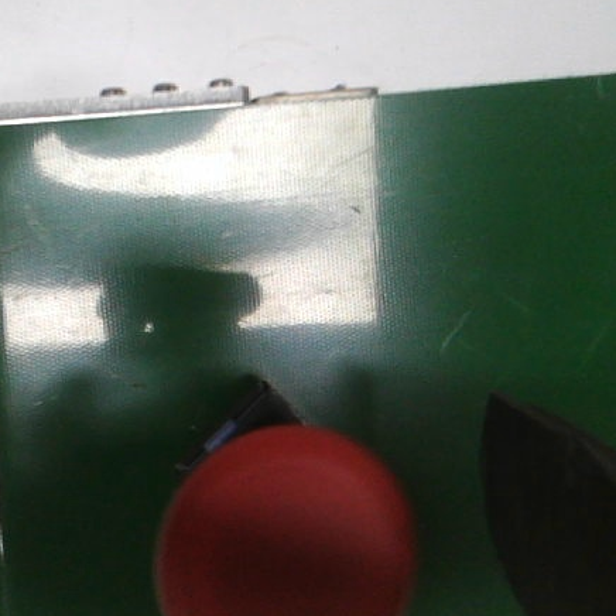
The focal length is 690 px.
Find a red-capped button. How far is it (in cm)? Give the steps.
Position in the image: (286, 553)
Edge pixels: (158, 545), (414, 545)
Apparent span = 414 − 158 = 256 px
Actual span ≈ 4.4 cm
Distance from the camera = focal length × actual span / apparent span = 690 × 4.4 / 256 = 11.9 cm
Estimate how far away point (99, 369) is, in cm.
17.5
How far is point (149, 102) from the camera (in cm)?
17.2
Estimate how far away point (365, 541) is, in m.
0.113
